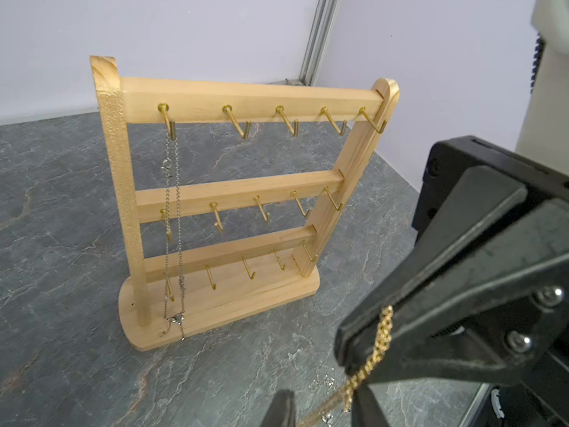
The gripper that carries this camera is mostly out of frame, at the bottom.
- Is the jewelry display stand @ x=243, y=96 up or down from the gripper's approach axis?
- Up.
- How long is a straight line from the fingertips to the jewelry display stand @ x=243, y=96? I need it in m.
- 0.190 m.
